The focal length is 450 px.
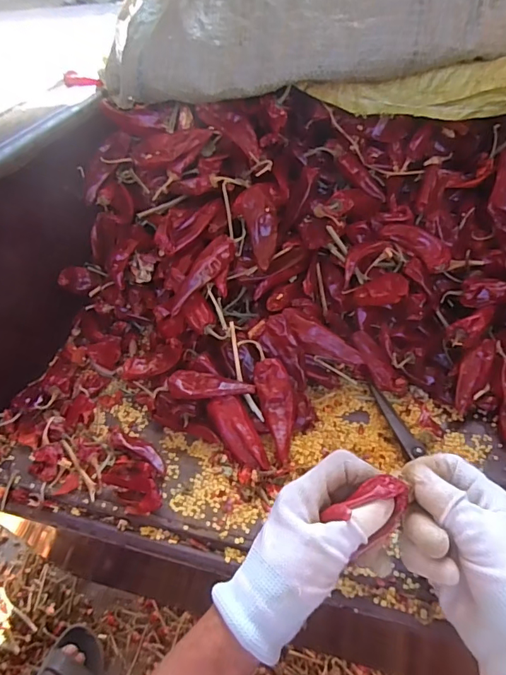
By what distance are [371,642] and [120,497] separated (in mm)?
495

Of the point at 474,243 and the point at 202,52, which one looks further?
the point at 474,243

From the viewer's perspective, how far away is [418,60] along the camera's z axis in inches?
16.08

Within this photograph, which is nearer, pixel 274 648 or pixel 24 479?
pixel 274 648

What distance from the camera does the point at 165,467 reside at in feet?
1.36

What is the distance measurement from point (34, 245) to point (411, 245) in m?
0.41

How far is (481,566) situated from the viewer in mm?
260

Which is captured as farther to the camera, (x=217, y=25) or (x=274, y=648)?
(x=217, y=25)

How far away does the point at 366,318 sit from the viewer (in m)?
0.49

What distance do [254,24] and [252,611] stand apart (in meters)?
0.48

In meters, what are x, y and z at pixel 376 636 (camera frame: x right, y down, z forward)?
(0.180, 0.438, 0.660)

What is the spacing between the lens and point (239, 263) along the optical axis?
470 millimetres

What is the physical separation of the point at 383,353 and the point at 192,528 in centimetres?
24.5

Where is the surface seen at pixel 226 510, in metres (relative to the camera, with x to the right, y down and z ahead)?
(-0.023, 0.146, 0.381)

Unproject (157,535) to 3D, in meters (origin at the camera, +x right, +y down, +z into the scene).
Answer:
(-0.080, 0.165, 0.377)

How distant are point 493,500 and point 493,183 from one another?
0.35m

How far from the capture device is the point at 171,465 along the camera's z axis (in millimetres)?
418

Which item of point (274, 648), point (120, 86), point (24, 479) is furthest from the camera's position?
point (120, 86)

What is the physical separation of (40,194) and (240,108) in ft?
0.75

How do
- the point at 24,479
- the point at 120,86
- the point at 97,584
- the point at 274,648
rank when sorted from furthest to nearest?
the point at 97,584
the point at 120,86
the point at 24,479
the point at 274,648

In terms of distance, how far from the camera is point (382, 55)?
403 millimetres

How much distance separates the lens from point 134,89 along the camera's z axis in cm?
45.8

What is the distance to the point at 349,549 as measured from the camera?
276mm
